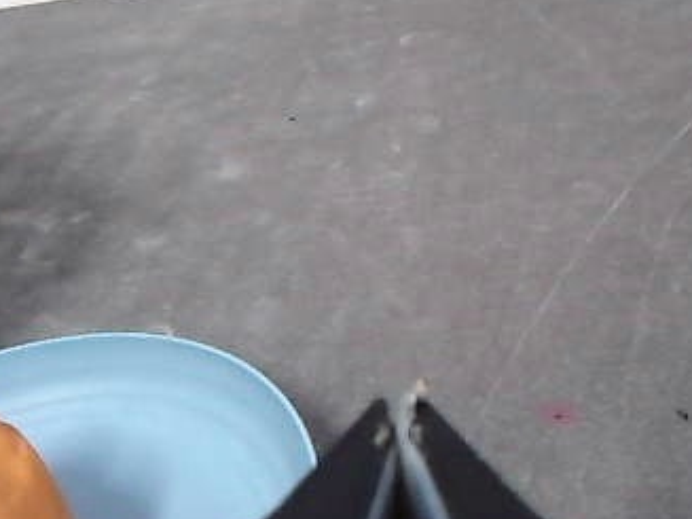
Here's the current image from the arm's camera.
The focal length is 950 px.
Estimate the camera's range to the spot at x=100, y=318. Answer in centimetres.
Roughly 39.4 centimeters
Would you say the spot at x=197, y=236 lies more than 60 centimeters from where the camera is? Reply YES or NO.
NO
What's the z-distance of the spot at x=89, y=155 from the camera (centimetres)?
Roughly 52.5 centimeters
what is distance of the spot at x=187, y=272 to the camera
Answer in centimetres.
Roughly 40.8 centimeters
